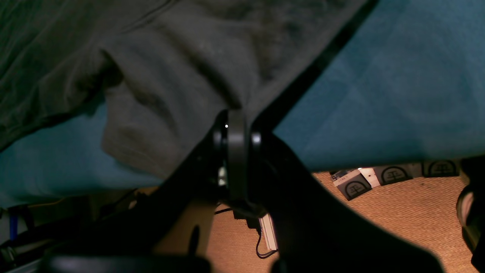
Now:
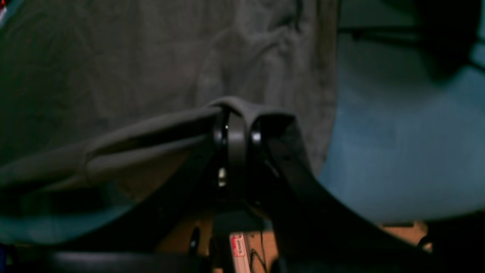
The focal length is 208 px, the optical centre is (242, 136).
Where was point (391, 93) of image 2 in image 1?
out of view
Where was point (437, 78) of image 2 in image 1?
out of view
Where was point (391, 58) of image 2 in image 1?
out of view
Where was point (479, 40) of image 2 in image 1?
out of view
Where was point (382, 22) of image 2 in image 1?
out of view
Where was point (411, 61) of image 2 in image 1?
out of view
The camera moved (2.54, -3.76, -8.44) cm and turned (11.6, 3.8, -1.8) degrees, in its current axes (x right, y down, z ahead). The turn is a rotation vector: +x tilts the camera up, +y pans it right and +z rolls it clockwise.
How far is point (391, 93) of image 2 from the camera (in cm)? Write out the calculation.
Same point in image 1: out of view, so can't triangulate
Estimated depth ≈ 14.8 cm
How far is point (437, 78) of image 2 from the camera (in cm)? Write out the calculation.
Same point in image 1: out of view, so can't triangulate
Estimated depth ≈ 14.0 cm
